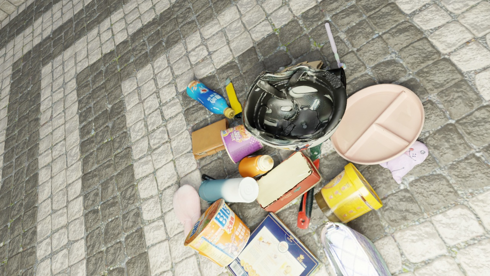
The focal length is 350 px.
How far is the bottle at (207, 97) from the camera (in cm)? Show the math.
Edges: (187, 84), (234, 116)
Physical span ≈ 18.7 cm
Apparent span = √((234 − 187)² + (116 − 84)²) = 57 px
Depth = focal length × physical span ÷ apparent span = 350 × 18.7 ÷ 57 = 114.8 cm
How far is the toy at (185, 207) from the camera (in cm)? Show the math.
Edges: (187, 184), (186, 236)
Physical span ≈ 15.2 cm
Apparent span = √((187 − 186)² + (236 − 184)²) = 52 px
Depth = focal length × physical span ÷ apparent span = 350 × 15.2 ÷ 52 = 102.3 cm
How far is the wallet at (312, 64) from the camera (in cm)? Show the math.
Edges: (280, 71), (321, 68)
Physical span ≈ 12.4 cm
Apparent span = √((321 − 280)² + (71 − 68)²) = 41 px
Depth = focal length × physical span ÷ apparent span = 350 × 12.4 ÷ 41 = 105.9 cm
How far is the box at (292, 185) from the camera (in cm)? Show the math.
Edges: (258, 203), (313, 162)
Physical span ≈ 17.7 cm
Apparent span = √((313 − 258)² + (203 − 162)²) = 69 px
Depth = focal length × physical span ÷ apparent span = 350 × 17.7 ÷ 69 = 89.8 cm
